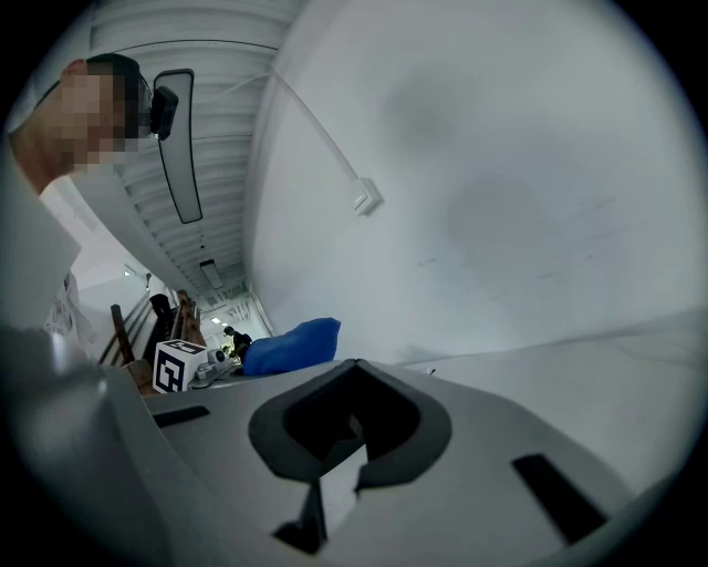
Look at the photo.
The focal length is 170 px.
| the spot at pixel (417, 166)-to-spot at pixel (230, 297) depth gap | 340 centimetres. |
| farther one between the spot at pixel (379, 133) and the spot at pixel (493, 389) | The spot at pixel (379, 133). |
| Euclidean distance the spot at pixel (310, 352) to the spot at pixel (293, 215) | 84 centimetres. |
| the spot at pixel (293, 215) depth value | 85 centimetres. |
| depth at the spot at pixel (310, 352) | 20 centimetres. |
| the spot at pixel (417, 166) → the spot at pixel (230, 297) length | 481 centimetres. |
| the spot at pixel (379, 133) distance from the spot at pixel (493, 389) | 69 centimetres. |
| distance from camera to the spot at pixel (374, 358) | 77 centimetres. |
